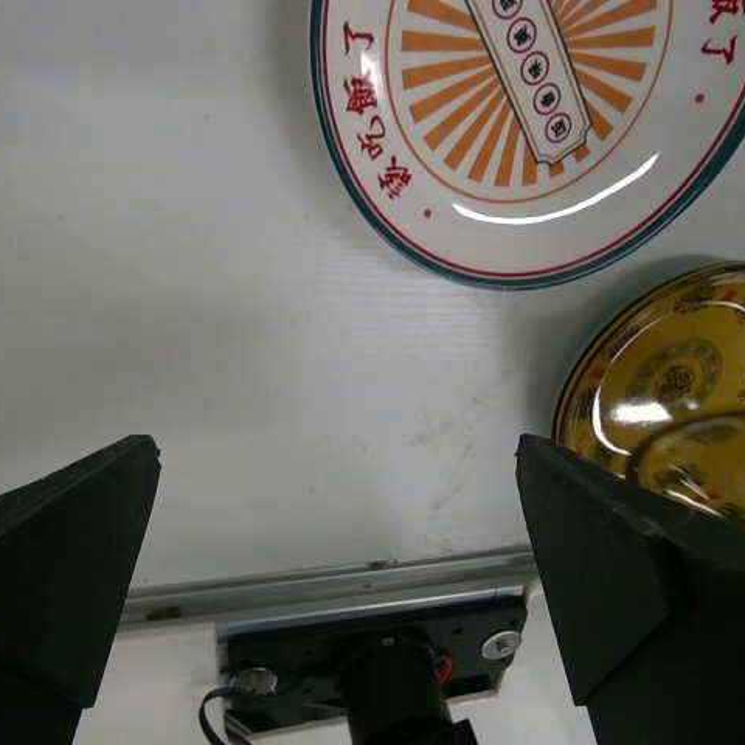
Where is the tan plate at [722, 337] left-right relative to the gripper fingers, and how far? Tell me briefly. Probably 0.194 m to the right.
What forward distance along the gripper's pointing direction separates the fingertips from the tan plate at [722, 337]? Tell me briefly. Approximately 0.130 m.
